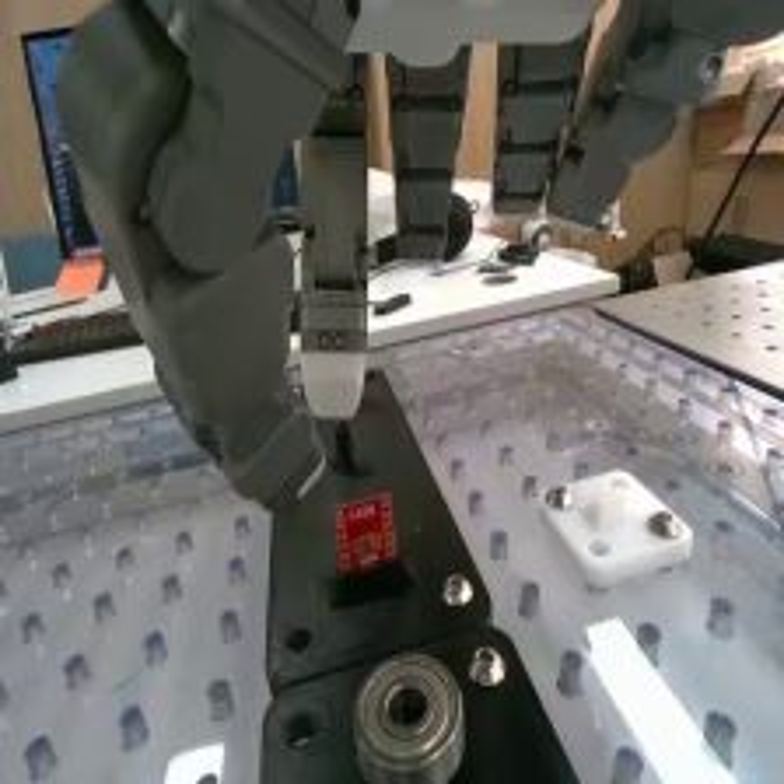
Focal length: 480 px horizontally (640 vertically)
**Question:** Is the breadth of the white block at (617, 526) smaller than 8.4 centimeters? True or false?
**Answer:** True

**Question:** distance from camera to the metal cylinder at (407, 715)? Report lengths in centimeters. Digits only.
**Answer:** 10.8

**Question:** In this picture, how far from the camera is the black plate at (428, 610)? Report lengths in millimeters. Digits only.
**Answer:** 146

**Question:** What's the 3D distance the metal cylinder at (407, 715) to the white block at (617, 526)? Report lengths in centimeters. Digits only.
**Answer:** 9.7

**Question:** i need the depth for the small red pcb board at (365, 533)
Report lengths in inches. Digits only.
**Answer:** 6.1

